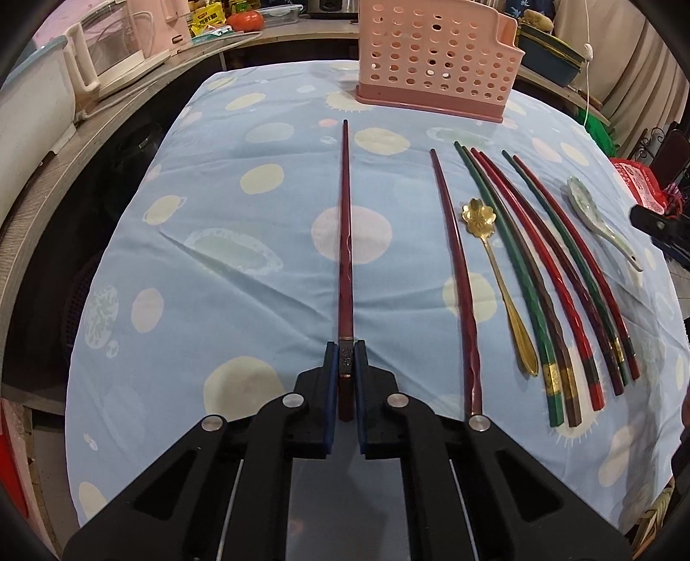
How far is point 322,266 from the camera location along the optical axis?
148 mm

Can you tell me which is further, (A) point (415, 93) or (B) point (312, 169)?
(A) point (415, 93)

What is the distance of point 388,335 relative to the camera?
0.13 meters

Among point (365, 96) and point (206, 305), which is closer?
point (206, 305)

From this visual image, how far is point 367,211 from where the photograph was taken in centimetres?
16.7

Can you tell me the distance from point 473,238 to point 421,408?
0.12 m

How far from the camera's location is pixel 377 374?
95mm

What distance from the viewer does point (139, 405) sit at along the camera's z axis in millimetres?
106

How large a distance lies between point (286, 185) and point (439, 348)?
0.15 m

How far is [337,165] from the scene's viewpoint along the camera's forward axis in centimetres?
18.9

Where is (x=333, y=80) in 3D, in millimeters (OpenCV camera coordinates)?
(-16, -268, 283)

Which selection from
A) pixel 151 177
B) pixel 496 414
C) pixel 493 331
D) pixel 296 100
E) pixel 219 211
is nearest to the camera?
pixel 496 414

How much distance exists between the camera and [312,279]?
0.14 metres

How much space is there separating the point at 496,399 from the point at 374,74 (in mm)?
302

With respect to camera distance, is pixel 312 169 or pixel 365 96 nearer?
pixel 312 169

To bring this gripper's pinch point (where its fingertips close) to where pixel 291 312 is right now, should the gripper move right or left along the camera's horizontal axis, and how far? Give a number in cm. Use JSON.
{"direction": "left", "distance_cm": 2.8}

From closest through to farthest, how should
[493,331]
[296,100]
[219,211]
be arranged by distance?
1. [493,331]
2. [219,211]
3. [296,100]

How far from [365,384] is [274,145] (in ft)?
0.67

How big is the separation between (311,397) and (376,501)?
0.226 ft

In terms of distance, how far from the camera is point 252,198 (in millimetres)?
174

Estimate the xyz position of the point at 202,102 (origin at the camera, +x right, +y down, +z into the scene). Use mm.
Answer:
(-204, -252, 275)

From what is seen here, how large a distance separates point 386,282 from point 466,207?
0.08 meters

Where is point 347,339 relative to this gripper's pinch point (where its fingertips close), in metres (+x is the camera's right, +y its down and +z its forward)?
(0.001, -0.006, -0.004)

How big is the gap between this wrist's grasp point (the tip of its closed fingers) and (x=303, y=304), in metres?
0.03

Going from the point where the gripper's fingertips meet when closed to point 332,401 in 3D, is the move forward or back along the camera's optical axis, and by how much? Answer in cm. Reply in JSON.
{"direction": "back", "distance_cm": 4.9}

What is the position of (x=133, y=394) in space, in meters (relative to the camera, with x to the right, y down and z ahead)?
(-0.125, 0.068, 0.109)

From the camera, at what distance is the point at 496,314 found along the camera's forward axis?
13.4 cm
